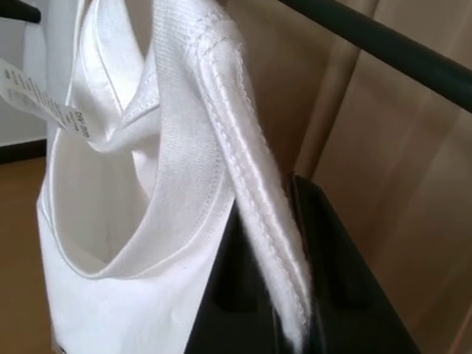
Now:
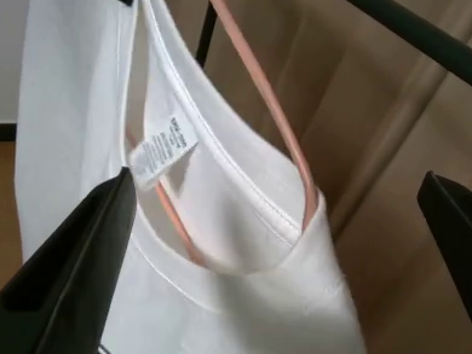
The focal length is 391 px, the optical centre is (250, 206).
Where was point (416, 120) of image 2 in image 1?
[349, 87]
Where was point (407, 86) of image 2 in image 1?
[335, 55]
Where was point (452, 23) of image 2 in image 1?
out of view
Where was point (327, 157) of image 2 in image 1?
[277, 137]
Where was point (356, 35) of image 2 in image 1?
[282, 12]
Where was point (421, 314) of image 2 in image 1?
[385, 275]
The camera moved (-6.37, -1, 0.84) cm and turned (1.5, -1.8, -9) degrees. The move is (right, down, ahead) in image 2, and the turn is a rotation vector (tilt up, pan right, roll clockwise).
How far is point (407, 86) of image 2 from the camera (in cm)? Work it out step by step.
Match in image 1: (335, 55)
Lens distortion: small
Corrected for the turn = (335, 55) rotated by (-1.5, 1.8, 9) degrees = (369, 81)
Shift in x = 369 - 407 = -38 px
Pixels from centre = 369 - 250 = 119 px
Depth = (focal length * move right - pixels from centre * move ahead) / shift = (391 * (-6.37) - 119 * 0.84) / (-38) = (-2490.67 - 99.96) / (-38) = -2590.63 / (-38) = 68.2 cm
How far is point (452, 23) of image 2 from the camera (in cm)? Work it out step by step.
Match in image 1: out of view, so can't triangulate
Depth by eye ≈ 59.0 cm
